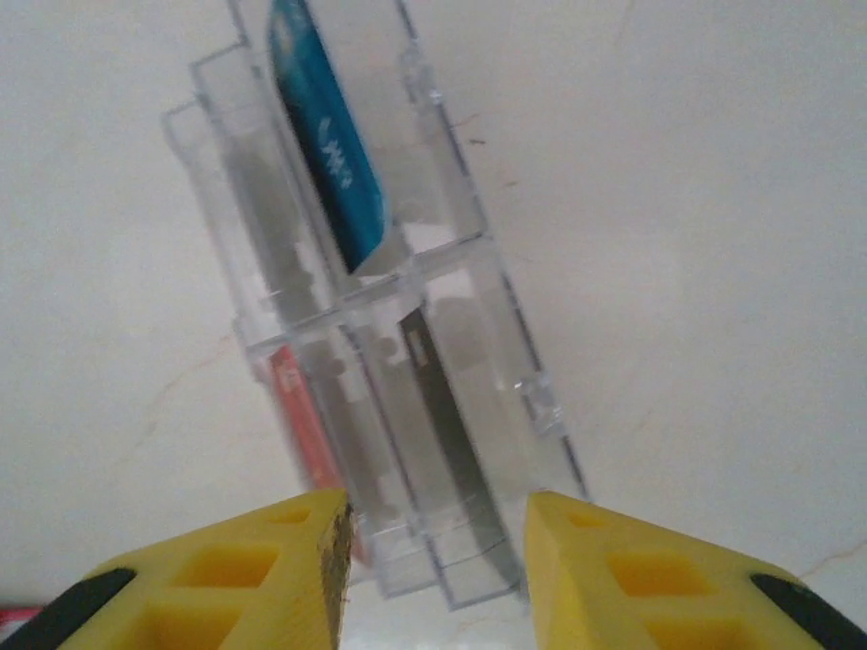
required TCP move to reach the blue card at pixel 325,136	Left 34 millimetres, then up 51 millimetres, then forward 100 millimetres
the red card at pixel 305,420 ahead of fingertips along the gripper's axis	110 millimetres
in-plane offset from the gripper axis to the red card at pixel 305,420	Left 54 millimetres, then down 62 millimetres
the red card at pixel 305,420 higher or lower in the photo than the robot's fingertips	Higher
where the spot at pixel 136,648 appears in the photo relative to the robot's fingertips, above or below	Below
